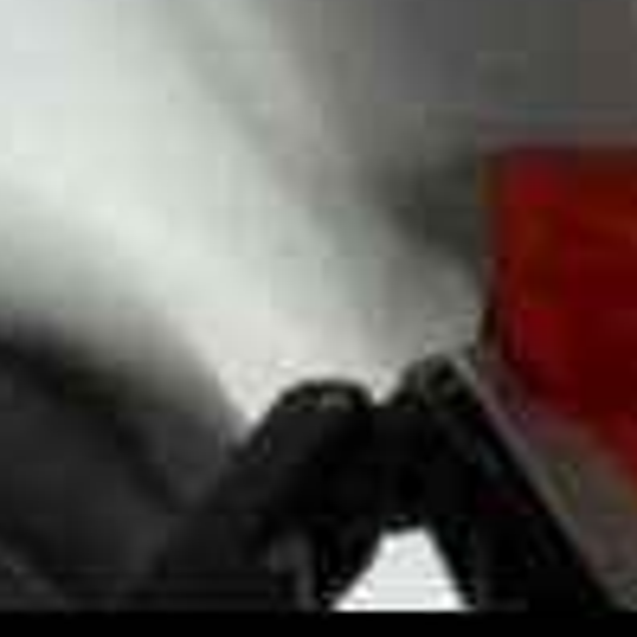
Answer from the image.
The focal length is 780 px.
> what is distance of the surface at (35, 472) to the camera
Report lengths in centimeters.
16
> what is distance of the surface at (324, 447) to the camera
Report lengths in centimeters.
10
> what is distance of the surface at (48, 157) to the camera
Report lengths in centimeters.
18
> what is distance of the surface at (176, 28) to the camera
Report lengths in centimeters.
15
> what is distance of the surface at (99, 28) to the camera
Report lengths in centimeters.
16
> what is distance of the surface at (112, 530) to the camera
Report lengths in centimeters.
16
